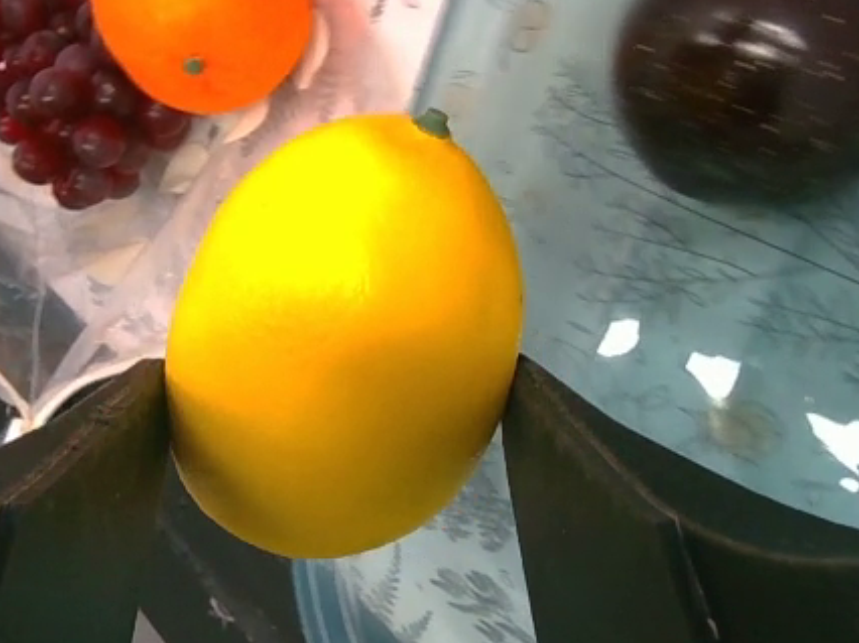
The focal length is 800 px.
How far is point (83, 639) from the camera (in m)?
0.097
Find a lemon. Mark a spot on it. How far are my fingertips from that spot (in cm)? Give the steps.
Where the fingertips would meet: at (338, 379), depth ~ 14.9 cm
Lemon: at (341, 347), depth ~ 11.7 cm
Forward = object depth - fingertip depth = 11.7 - 14.9 = -3.2 cm
Right of the fingertips ~ 0.1 cm
Down from the fingertips ~ -0.9 cm
Distance = sqrt(forward**2 + right**2 + down**2) = sqrt((-3.2)**2 + 0.1**2 + (-0.9)**2) = 3.3 cm
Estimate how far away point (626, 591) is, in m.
0.083
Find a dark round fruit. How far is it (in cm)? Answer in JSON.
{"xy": [777, 65], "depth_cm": 15.1}
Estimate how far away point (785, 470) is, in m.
0.213
